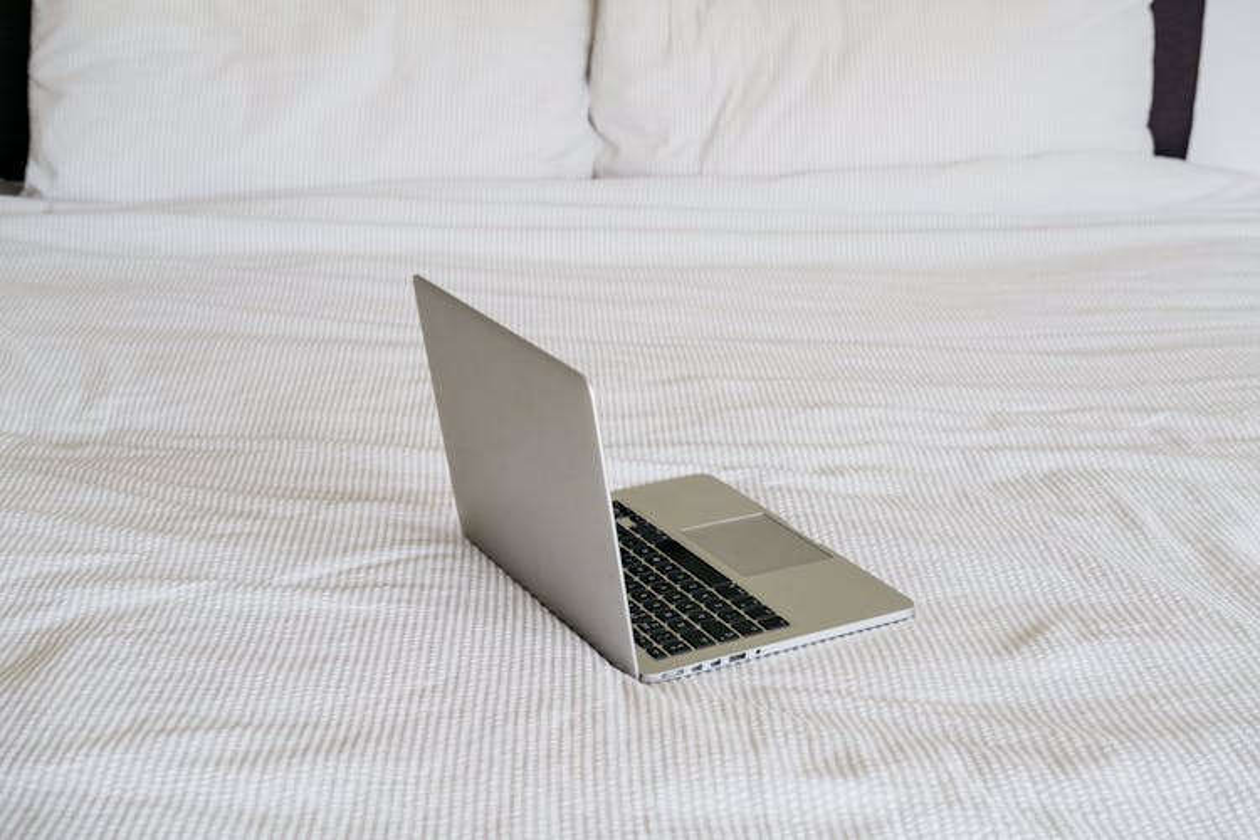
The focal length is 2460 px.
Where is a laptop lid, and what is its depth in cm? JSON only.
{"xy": [526, 467], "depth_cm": 171.8}
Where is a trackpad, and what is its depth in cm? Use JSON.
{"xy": [755, 545], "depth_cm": 185.0}
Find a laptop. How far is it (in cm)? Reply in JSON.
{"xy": [624, 540], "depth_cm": 184.9}
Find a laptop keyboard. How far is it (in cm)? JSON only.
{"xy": [681, 593], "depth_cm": 176.2}
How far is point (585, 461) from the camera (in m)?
1.616
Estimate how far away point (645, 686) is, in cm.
165.1
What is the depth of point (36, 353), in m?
2.237
